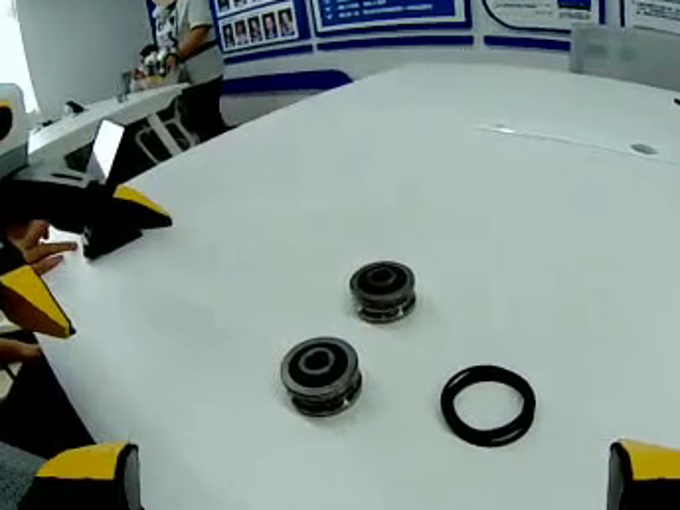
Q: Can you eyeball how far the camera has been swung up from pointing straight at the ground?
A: 58 deg
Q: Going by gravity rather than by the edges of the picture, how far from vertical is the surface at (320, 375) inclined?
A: 87 deg
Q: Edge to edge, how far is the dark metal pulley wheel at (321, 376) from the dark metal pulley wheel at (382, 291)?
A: 3.6 cm
